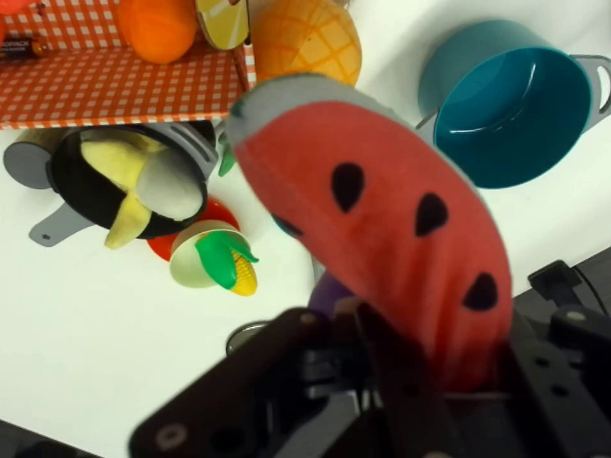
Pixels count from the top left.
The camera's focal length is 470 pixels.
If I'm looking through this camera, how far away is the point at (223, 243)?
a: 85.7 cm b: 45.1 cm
b
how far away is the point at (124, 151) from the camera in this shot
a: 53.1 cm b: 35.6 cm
b
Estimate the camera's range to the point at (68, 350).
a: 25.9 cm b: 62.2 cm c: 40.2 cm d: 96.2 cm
b
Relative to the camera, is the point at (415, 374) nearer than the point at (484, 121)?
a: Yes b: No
a
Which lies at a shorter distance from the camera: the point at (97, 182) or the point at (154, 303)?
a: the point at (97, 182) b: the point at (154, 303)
a
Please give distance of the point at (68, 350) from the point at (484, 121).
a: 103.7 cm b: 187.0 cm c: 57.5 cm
c
